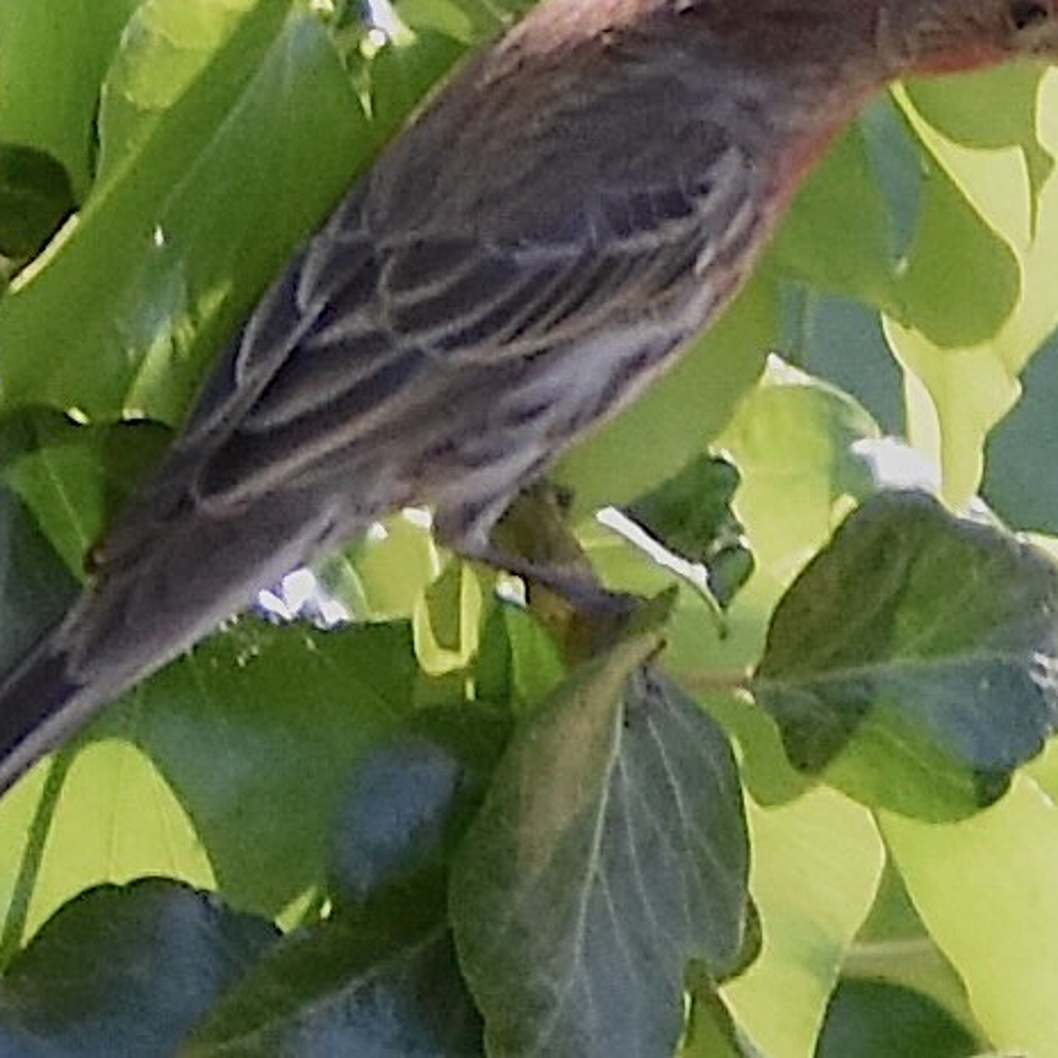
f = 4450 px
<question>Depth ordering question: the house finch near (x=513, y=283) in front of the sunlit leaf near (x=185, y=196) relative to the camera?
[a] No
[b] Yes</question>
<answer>[a]</answer>
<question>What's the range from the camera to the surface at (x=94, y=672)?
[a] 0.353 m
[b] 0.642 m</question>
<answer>[a]</answer>
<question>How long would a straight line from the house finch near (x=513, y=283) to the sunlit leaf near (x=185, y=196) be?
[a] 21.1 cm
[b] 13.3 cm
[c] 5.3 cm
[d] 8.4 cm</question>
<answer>[d]</answer>
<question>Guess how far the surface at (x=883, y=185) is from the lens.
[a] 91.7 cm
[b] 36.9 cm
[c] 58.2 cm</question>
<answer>[b]</answer>
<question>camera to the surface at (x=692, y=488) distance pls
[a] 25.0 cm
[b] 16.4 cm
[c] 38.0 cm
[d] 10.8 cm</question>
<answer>[c]</answer>
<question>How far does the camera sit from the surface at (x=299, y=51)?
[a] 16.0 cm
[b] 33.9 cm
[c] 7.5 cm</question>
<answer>[b]</answer>
